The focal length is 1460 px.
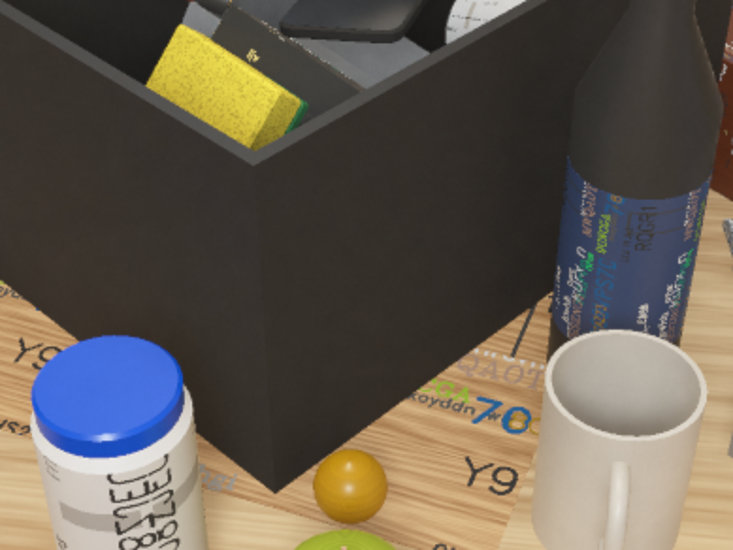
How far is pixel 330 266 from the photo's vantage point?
736 mm

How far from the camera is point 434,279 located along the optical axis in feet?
2.67

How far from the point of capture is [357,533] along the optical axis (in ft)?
2.27

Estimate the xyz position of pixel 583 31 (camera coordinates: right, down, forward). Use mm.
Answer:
(119, -134, 809)

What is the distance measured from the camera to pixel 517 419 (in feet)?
2.76

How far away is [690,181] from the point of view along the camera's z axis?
751mm

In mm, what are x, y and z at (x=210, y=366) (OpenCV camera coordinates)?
(-84, 49, 780)

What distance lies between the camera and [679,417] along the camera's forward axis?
29.66 inches

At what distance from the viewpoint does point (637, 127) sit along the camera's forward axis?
0.73 m

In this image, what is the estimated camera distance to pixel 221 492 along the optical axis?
79.8cm

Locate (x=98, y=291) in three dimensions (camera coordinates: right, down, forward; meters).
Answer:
(-0.154, 0.009, 0.837)

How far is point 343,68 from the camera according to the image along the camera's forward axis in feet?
3.39
